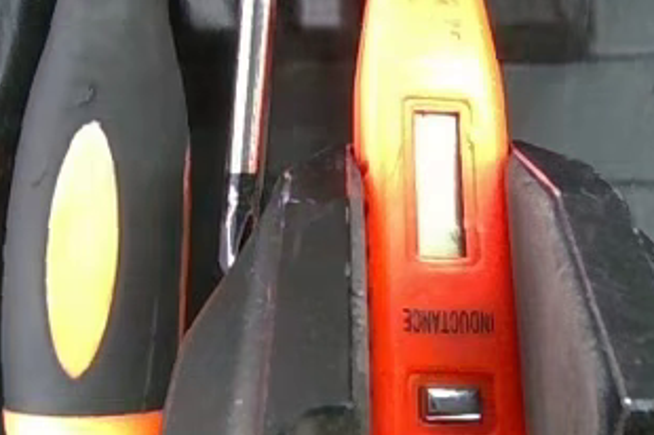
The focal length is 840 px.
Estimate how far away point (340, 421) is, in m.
0.06
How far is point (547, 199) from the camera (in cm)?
8.1
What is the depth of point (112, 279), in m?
0.10
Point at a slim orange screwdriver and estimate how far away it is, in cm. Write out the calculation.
Position in the image: (429, 188)
Edges: (355, 153), (507, 149)
Apparent span = sqrt((507 - 355)^2 + (153 - 149)^2) = 152 px
Real span: about 1.7 cm
Distance from the camera = focal length * real span / apparent span = 840 * 1.7 / 152 = 9.4 cm
